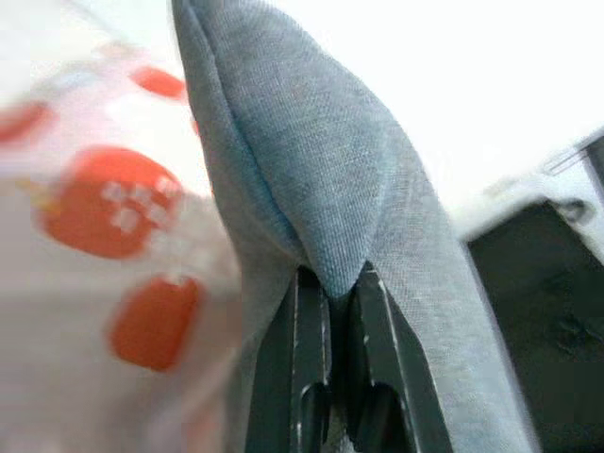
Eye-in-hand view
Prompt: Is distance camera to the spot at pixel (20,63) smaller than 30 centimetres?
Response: no

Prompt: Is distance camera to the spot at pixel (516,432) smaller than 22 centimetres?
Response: yes

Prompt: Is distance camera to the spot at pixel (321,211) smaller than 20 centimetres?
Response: yes

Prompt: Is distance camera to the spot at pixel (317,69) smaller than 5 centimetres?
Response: no

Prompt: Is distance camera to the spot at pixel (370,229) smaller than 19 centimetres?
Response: yes

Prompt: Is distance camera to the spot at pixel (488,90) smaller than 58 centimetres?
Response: no

